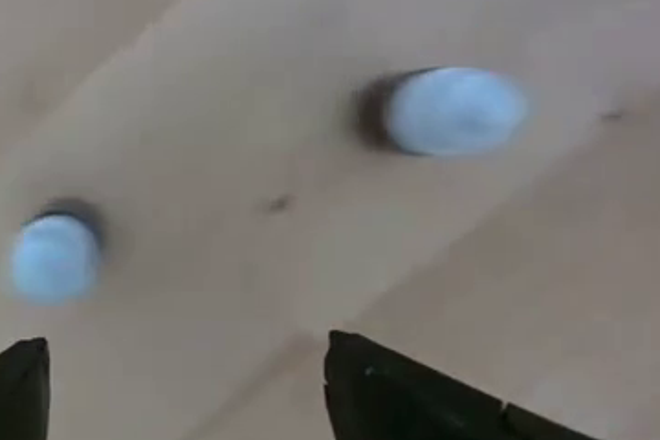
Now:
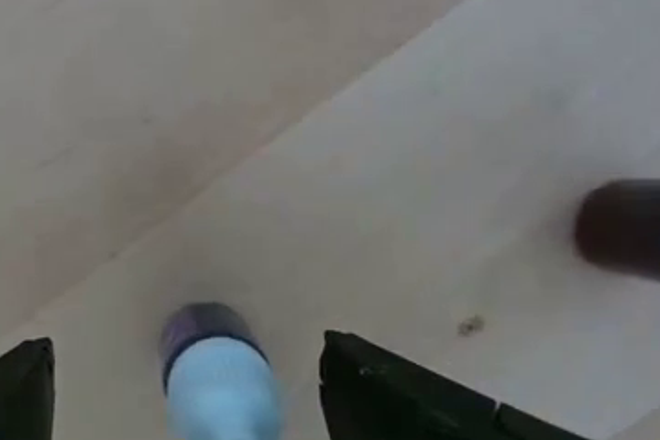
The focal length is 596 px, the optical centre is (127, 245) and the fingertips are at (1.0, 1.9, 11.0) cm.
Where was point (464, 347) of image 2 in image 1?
[274, 222]
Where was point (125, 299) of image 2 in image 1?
[2, 198]
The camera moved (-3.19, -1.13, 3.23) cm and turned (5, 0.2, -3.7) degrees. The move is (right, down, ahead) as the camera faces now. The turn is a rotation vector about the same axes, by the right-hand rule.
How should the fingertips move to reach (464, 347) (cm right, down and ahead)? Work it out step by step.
In image 1: (274, 222)
Lens distortion: small
With the camera's turn undone = (274, 222) rotated by (-5, -0.2, 3.7) degrees = (271, 283)
Parallax in x = 271 - 464 = -193 px
Pixels from centre = 271 - 127 = 144 px
Depth = (focal length × move right - pixels from centre × move ahead) / parallax = (596 × (-3.19) - 144 × 3.23) / (-193) = (-1901.24 - 465.12) / (-193) = -2366.36 / (-193) = 12.3 cm
Right of the camera = (x - centre x) × depth / focal length = (464 - 127) × 12.3 / 596 = 7.0 cm
Down from the camera = (y - centre y) × depth / focal length = (347 - 245) × 12.3 / 596 = 2.1 cm
From the fingertips = (right, down, depth) - fingertips = (7.0, 2.1, 12.3) - (1.0, 1.9, 11.0) = (6.0, 0.2, 1.3) cm
Between the fingers? no
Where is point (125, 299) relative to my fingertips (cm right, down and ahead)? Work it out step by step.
In image 1: (2, 198)
Lens distortion: small
With the camera's turn undone = (2, 198) rotated by (-5, -0.2, 3.7) degrees = (2, 242)
Parallax in x = 2 - 125 = -123 px
Pixels from centre = 2 - 127 = -125 px
Depth = (focal length × move right - pixels from centre × move ahead) / parallax = (596 × (-3.19) - (-125) × 3.23) / (-123) = (-1901.24 - (-403.75)) / (-123) = -1497.49 / (-123) = 12.2 cm
Right of the camera = (x - centre x) × depth / focal length = (125 - 127) × 12.2 / 596 = 0.0 cm
Down from the camera = (y - centre y) × depth / focal length = (299 - 245) × 12.2 / 596 = 1.1 cm
From the fingertips = (right, down, depth) - fingertips = (0.0, 1.1, 12.2) - (1.0, 1.9, 11.0) = (-1.0, -0.8, 1.2) cm
Between the fingers? maybe
